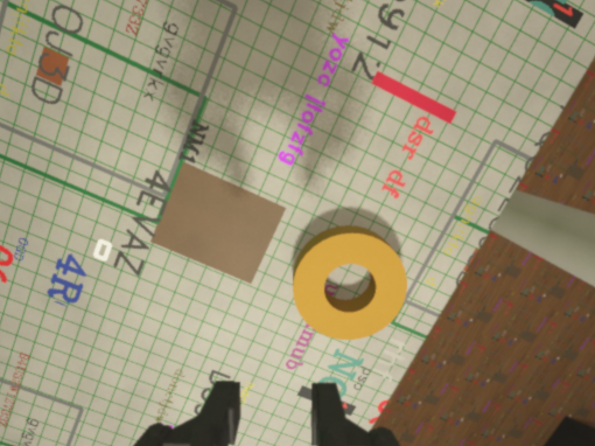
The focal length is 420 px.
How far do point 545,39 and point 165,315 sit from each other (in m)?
0.29

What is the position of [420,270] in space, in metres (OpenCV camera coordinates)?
(0.081, 0.031, 0.273)

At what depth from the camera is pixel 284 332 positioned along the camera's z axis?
282mm

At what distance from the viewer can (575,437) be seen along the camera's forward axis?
1.34m

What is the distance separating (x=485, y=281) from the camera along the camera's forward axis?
1292 mm

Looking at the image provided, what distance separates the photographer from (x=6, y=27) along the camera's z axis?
23.6 cm

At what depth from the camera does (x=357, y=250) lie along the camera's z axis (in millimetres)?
249

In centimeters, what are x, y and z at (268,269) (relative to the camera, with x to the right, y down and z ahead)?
(-1.9, 3.0, 27.1)

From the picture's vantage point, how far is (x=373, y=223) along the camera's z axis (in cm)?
26.5

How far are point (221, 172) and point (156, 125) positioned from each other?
0.04 meters

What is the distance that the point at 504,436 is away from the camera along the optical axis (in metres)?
1.43

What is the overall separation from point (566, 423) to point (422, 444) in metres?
0.49

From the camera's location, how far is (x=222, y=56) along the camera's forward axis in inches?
9.48

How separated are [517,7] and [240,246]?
0.21 meters

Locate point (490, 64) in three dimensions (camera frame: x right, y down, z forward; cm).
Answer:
(11.1, -9.1, 24.4)

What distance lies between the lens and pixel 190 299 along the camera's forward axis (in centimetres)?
27.5

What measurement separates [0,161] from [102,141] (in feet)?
0.20
